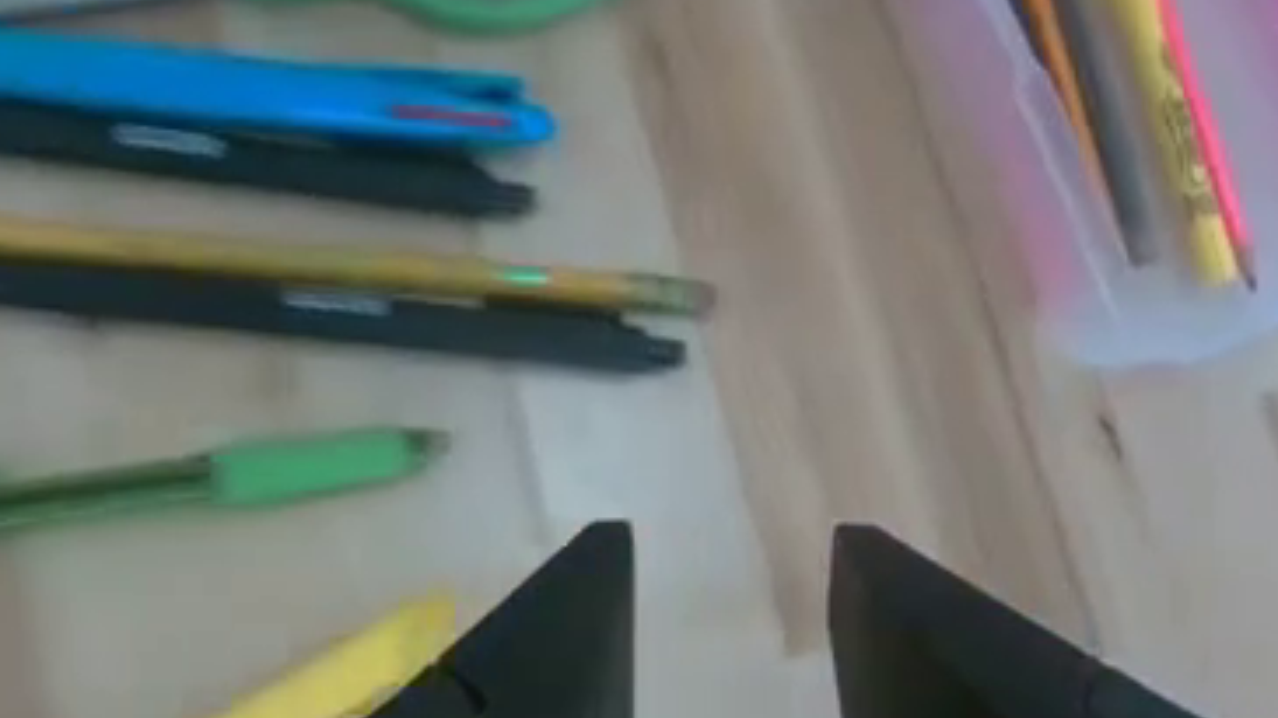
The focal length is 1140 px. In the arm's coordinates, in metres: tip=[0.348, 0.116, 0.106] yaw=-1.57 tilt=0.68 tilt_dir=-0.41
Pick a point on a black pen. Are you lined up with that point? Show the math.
Black pen: pixel (432, 183)
Where the gripper would land if lowered straight down: (485, 618)
Error right in the image ≈ -0.016 m
Error up in the image ≈ 0.087 m
Image right, in the arm's axes = (cos(yaw), sin(yaw)) = (cos(-1.57), sin(-1.57)) = (0.001, -1.000)
Image up, in the arm's axes = (-sin(yaw), cos(yaw)) = (1.000, 0.001)
Move = error right · image right + error up · image up = -0.016 · (0.001, -1.000) + 0.087 · (1.000, 0.001) = (0.087, 0.016) m
Target = tip + move = (0.348, 0.116) + (0.087, 0.016) = (0.435, 0.132) m
Distance to move = √(0.087² + 0.016²) = 0.088 m
Lined up (within 0.02 m)? 0.088 ≥ 0.02, so no
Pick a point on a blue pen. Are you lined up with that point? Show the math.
Blue pen: pixel (197, 85)
Where the gripper would land if lowered straight down: (485, 618)
Error right in the image ≈ -0.063 m
Error up in the image ≈ 0.100 m
Image right, in the arm's axes = (cos(yaw), sin(yaw)) = (cos(-1.57), sin(-1.57)) = (0.001, -1.000)
Image up, in the arm's axes = (-sin(yaw), cos(yaw)) = (1.000, 0.001)
Move = error right · image right + error up · image up = -0.063 · (0.001, -1.000) + 0.100 · (1.000, 0.001) = (0.100, 0.063) m
Target = tip + move = (0.348, 0.116) + (0.100, 0.063) = (0.448, 0.179) m
Distance to move = √(0.100² + 0.063²) = 0.118 m
Lined up (within 0.02 m)? 0.118 ≥ 0.02, so no
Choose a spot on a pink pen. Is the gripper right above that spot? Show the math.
Pink pen: pixel (1188, 78)
Where the gripper would land if lowered straight down: (485, 618)
Error right in the image ≈ 0.184 m
Error up in the image ≈ 0.145 m
Image right, in the arm's axes = (cos(yaw), sin(yaw)) = (cos(-1.57), sin(-1.57)) = (0.001, -1.000)
Image up, in the arm's axes = (-sin(yaw), cos(yaw)) = (1.000, 0.001)
Move = error right · image right + error up · image up = 0.184 · (0.001, -1.000) + 0.145 · (1.000, 0.001) = (0.145, -0.184) m
Target = tip + move = (0.348, 0.116) + (0.145, -0.184) = (0.493, -0.068) m
Distance to move = √(0.145² + (-0.184)²) = 0.234 m
Lined up (within 0.02 m)? 0.234 ≥ 0.02, so no
